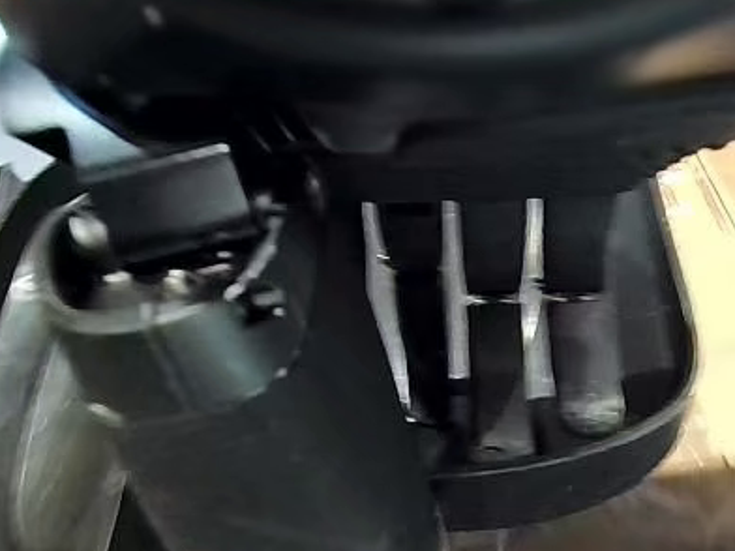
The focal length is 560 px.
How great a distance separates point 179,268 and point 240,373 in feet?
0.045

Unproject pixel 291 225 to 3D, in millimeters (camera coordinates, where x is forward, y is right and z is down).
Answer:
(65, -8, -5)

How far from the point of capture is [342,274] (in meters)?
0.068

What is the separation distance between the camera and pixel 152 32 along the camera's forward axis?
2.31 inches

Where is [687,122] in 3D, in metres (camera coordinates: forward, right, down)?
(0.059, 0.034, -0.016)

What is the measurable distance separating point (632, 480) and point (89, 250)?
94 millimetres

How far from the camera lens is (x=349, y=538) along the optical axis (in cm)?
7.1

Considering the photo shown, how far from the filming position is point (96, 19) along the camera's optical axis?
2.31 inches

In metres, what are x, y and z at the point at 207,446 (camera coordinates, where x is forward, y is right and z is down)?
(0.064, -0.018, 0.019)

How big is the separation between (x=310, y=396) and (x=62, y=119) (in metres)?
0.040

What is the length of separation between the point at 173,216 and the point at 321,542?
43mm

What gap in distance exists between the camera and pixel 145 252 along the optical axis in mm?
66

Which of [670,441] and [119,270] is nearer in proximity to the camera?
[119,270]

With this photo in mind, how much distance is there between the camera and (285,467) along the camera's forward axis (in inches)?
2.58

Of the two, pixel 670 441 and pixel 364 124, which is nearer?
pixel 364 124

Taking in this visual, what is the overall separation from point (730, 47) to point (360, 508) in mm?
65

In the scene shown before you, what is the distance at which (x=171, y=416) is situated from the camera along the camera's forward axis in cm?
6.3

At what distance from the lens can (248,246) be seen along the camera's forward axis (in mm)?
64

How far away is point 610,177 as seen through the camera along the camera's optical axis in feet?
0.225
